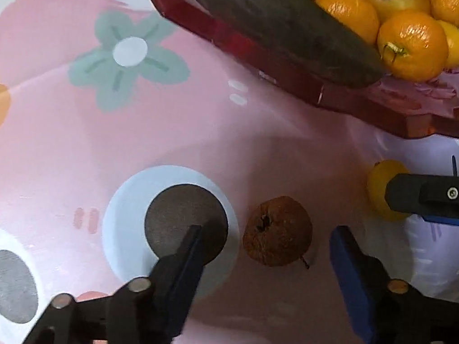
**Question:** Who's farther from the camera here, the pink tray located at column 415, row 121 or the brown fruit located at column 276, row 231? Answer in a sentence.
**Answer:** The brown fruit is further away.

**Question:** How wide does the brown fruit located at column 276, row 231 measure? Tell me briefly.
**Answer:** 1.3 inches or so.

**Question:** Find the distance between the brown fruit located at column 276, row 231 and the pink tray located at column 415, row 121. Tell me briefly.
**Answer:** About 2.9 inches.

